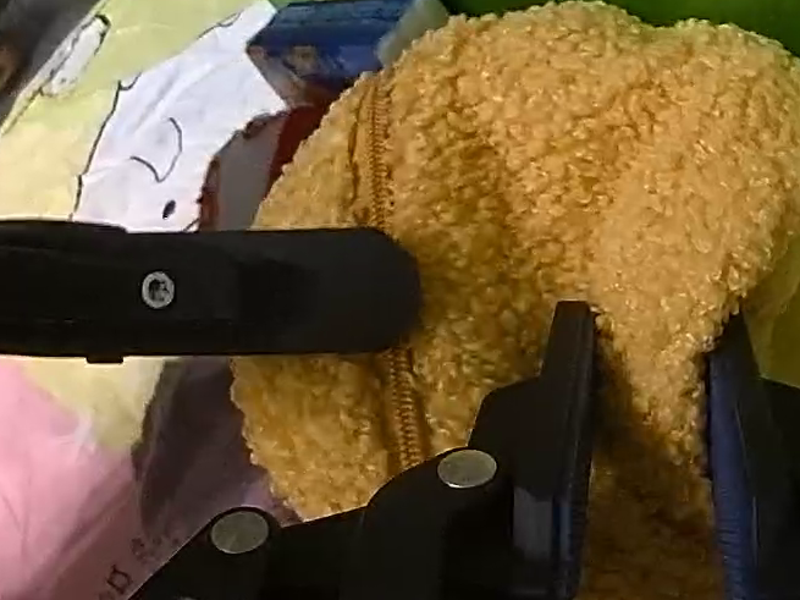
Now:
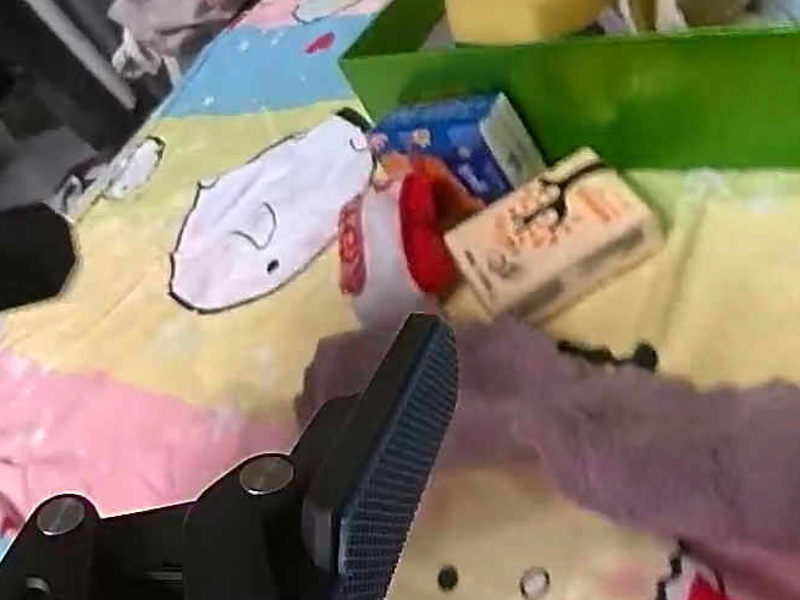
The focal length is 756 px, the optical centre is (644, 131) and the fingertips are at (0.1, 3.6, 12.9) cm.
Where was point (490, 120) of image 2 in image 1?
[397, 33]
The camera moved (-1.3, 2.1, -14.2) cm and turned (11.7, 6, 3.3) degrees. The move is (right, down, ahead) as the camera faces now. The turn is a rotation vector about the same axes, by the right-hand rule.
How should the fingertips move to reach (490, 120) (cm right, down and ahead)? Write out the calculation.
Match in image 1: (397, 33)
Lens distortion: small
Without the rotation = (397, 33) rotated by (-11.7, -6, -3.3) degrees = (306, 205)
Disparity in x = 306 − 490 = -184 px
Pixels from centre = 306 − 644 = -338 px
Depth = (focal length × move right − pixels from centre × move ahead) ÷ disparity = (756 × (-1.3) − (-338) × (-14.2)) ÷ (-184) = (-982.8 − 4799.6) ÷ (-184) = -5782.4 ÷ (-184) = 31.4 cm
Right of the camera = (x − centre x) × depth ÷ focal length = (490 − 644) × 31.4 ÷ 756 = -6.4 cm
Down from the camera = (y − centre y) × depth ÷ focal length = (120 − 131) × 31.4 ÷ 756 = -0.5 cm
Offset = (right, down, depth) − fingertips = (-6.4, -0.5, 31.4) − (0.1, 3.6, 12.9) = (-6.5, -4.1, 18.5) cm
If I closed now, would that point be between the fingertips? no
